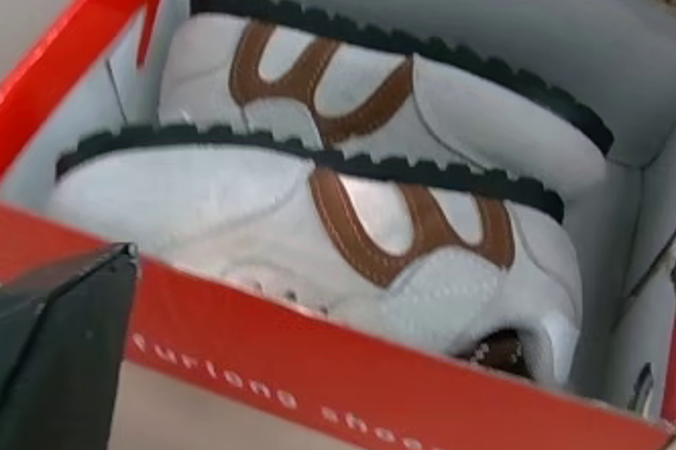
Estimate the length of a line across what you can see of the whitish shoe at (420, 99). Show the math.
True size ~ 14.7 cm
Endpoints: (170, 53), (609, 135)
Apparent size = sqrt((609 - 170)**2 + (135 - 53)**2) = 447 px
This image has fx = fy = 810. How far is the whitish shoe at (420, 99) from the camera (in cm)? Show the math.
Distance from the camera = focal length * true size / apparent size = 810 * 14.7 / 447 = 26.6 cm
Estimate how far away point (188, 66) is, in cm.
26.9
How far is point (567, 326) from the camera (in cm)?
21.8
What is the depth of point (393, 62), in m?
0.26
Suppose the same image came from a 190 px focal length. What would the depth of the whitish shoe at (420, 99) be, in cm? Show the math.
Distance from the camera = focal length * true size / apparent size = 190 * 14.7 / 447 = 6.2 cm
